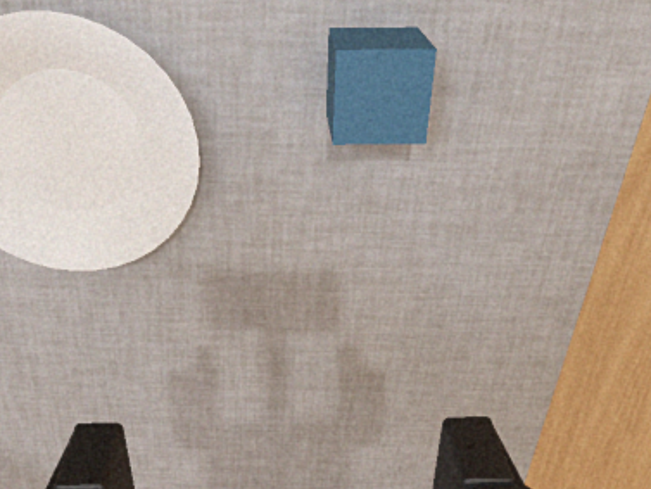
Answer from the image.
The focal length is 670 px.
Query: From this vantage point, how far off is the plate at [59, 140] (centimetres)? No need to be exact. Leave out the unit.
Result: 41
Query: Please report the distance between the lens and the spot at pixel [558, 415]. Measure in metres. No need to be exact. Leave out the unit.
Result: 1.50
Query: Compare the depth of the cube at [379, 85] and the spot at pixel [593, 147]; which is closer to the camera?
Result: cube at [379, 85]
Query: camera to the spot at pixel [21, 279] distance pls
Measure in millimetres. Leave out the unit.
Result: 461
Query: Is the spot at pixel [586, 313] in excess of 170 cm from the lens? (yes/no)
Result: No
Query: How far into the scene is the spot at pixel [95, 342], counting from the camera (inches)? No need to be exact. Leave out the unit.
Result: 19
